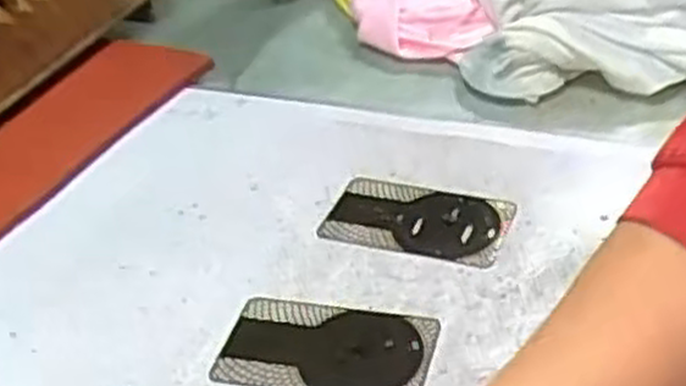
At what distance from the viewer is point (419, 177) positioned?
470mm

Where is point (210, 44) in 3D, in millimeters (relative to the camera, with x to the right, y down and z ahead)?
(-95, -106, 672)

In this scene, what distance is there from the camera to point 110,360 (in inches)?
15.32

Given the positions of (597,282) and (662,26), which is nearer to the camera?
(597,282)

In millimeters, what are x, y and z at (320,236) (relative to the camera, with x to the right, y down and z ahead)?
(-11, 21, 443)

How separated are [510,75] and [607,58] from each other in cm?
5.5

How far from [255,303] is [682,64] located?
277mm

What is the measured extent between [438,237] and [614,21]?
0.178 m

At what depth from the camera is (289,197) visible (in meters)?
0.470

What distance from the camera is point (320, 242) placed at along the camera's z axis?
43.8cm

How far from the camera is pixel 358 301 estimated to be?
1.322 ft

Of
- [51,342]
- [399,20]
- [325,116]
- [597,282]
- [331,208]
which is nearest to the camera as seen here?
[597,282]

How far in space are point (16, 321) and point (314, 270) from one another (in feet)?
0.434

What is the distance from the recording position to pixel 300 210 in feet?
1.508

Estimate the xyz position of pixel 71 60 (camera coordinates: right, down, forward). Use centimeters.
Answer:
(-16.6, -8.1, 58.1)

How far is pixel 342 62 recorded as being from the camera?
1.916ft

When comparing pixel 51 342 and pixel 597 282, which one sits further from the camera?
pixel 51 342

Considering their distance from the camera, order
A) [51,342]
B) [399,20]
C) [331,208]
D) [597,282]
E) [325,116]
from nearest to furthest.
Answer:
1. [597,282]
2. [51,342]
3. [331,208]
4. [325,116]
5. [399,20]

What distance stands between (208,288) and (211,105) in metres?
0.165

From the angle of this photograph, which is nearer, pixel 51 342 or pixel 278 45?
pixel 51 342

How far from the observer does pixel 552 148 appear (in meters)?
0.477

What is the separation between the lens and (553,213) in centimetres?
43.3

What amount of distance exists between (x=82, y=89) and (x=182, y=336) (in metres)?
0.215
